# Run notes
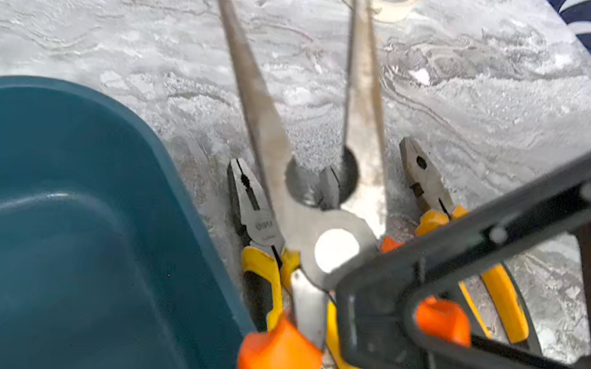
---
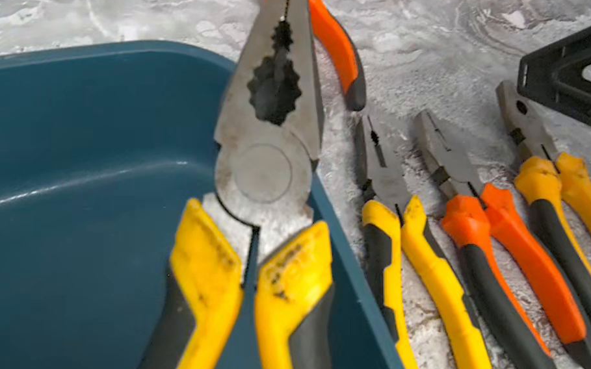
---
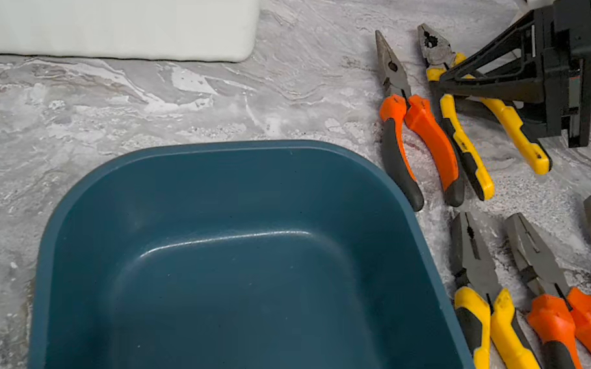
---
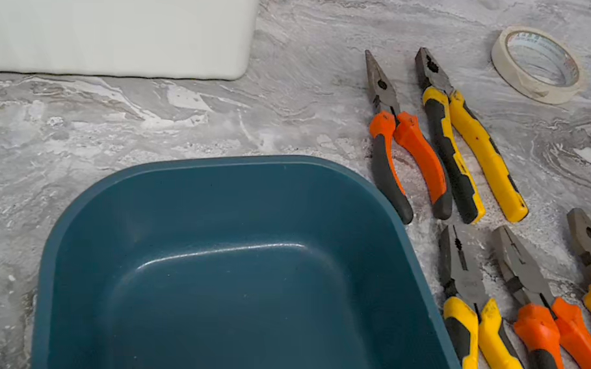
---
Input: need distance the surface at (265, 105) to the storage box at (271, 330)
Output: Approximately 17.3cm
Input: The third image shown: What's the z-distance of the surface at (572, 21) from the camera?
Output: Approximately 27.4cm
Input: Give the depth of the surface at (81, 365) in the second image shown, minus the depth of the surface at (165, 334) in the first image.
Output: -3.1cm
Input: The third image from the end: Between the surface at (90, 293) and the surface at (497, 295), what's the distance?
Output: Approximately 19.2cm
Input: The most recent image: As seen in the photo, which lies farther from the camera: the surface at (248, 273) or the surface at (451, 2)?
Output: The surface at (451, 2)
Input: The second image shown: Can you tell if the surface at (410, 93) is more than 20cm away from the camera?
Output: Yes
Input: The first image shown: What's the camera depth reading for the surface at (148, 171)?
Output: Approximately 18.6cm
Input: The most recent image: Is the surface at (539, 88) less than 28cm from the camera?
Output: No
